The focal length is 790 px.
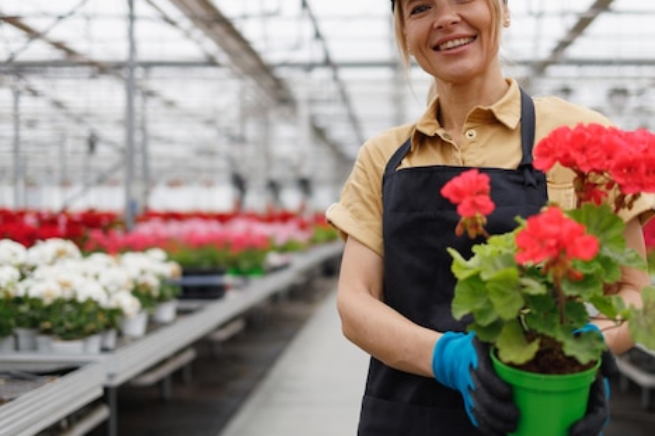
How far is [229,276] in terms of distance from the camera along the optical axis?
5.59 m

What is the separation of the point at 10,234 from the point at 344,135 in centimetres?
2310

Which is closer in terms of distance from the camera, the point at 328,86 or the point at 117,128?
the point at 328,86

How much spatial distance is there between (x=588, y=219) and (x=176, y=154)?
96.6ft

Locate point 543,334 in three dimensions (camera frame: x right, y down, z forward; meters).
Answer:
(0.25, 0.13, 0.90)

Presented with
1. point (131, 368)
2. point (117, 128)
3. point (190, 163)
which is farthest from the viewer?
point (190, 163)

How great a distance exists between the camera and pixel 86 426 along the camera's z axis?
3.06 metres

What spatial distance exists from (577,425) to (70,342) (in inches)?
99.0

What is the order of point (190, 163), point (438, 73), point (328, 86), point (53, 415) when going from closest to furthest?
point (438, 73)
point (53, 415)
point (328, 86)
point (190, 163)

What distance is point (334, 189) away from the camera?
2903cm

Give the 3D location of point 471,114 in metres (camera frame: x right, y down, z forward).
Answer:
(0.22, -0.16, 1.17)

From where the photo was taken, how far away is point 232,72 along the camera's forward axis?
31.8 ft

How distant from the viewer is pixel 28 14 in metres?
5.73

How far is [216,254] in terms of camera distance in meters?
6.01

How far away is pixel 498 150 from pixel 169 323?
3158 millimetres

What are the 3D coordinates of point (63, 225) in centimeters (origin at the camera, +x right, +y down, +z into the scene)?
(-159, 4, 484)

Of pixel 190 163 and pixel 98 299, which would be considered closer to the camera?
pixel 98 299

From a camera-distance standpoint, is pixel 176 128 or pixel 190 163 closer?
pixel 176 128

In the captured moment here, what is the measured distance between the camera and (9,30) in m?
10.0

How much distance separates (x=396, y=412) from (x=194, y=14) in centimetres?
627

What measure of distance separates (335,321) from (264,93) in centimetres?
499

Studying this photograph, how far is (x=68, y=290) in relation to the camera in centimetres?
317

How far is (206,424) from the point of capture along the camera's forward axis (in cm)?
429
